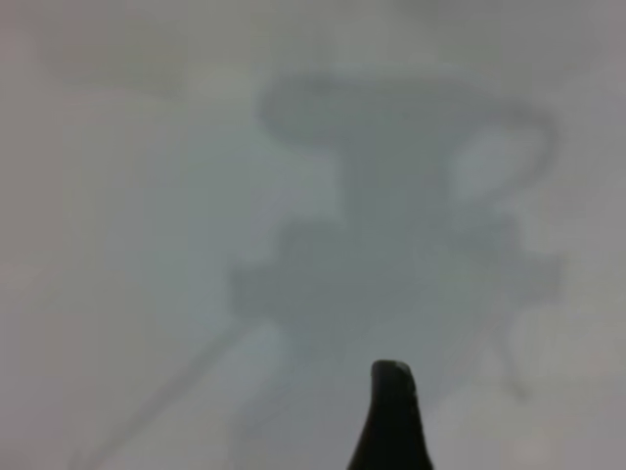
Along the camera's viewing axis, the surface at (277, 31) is 25 cm out.
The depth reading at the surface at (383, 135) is 26 cm.
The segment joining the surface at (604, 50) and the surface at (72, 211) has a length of 24 cm.
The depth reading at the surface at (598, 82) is 27 cm.
